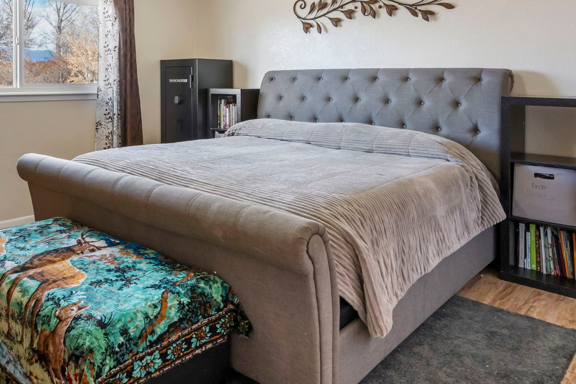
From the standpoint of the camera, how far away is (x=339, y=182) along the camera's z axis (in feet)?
7.22

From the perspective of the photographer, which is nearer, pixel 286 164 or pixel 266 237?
pixel 266 237

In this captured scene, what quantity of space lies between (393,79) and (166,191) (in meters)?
2.27

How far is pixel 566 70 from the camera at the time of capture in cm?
315

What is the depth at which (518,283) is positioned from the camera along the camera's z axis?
315 centimetres

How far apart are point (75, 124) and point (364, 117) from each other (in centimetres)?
235

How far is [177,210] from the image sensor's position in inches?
71.2

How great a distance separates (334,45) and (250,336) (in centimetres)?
284

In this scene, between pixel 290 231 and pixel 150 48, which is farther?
pixel 150 48

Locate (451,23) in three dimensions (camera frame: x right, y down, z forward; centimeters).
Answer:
(108, -115, 348)

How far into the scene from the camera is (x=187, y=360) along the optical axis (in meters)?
1.63

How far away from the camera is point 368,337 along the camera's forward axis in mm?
1893

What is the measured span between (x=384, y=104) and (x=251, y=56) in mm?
1496

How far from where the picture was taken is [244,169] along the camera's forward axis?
2493 mm

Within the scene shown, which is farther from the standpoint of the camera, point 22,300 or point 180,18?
point 180,18

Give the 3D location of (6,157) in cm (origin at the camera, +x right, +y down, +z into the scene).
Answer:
(-217, -25, 353)

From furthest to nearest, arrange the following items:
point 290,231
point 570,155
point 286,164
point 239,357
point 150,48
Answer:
point 150,48 → point 570,155 → point 286,164 → point 239,357 → point 290,231

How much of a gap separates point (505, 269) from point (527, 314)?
0.47 meters

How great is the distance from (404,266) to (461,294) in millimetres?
1086

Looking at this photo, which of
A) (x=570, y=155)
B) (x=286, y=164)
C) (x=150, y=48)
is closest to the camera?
(x=286, y=164)

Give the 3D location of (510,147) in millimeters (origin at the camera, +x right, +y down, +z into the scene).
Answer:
(1270, -277, 3131)

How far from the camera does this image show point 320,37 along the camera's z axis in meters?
4.07

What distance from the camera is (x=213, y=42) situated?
4.82 meters
